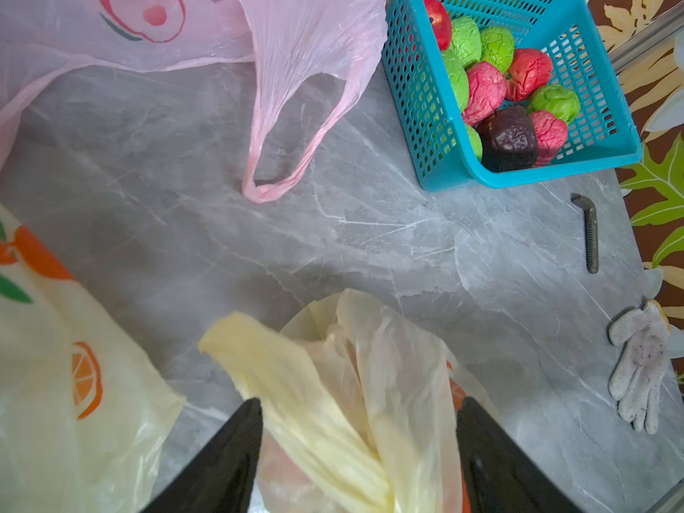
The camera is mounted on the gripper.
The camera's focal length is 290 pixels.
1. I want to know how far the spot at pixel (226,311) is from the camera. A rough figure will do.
approx. 25 cm
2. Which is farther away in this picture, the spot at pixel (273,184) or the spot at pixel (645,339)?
the spot at pixel (645,339)
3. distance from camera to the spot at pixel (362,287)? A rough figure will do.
approx. 29 cm
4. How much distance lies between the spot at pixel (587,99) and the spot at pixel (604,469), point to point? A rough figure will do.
approx. 49 cm
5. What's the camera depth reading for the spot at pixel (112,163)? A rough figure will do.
approx. 24 cm
